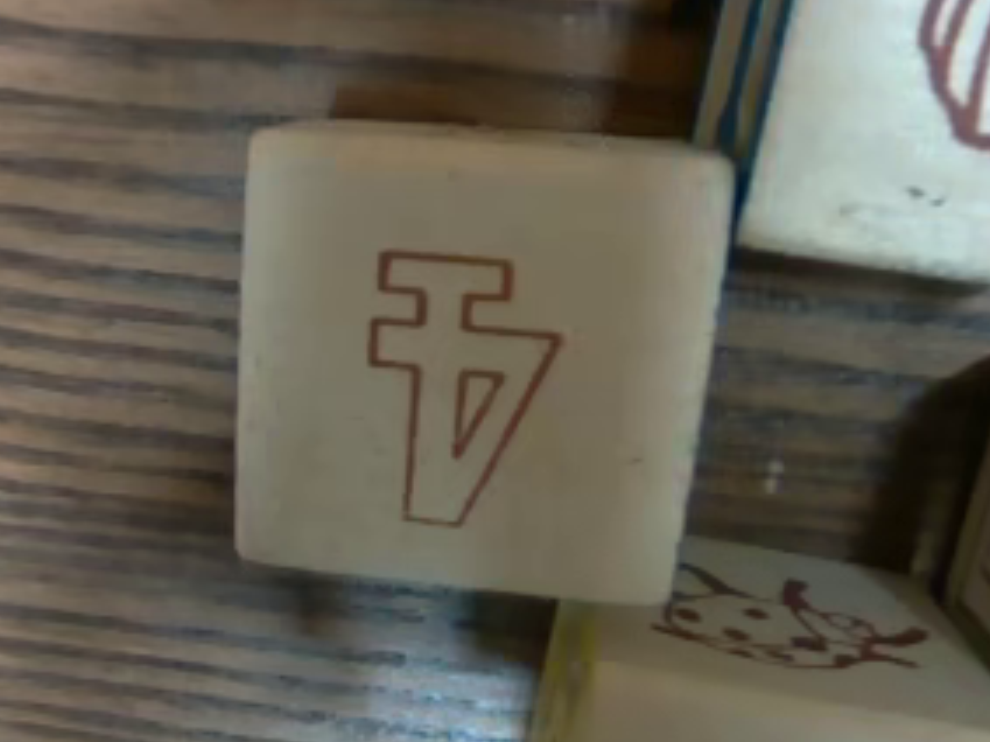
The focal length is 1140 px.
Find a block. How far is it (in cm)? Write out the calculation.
Pixel: (481, 264)
Edges: (243, 345), (704, 375)
Size in the image = √((704 - 243)² + (375 - 345)²) = 462 px
Real size ≈ 2.9 cm
Depth = focal length · real size / size in the image = 1140 · 2.9 / 462 = 7.2 cm
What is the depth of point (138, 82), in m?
0.101
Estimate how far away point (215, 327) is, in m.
0.106
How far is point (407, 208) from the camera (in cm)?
7.1
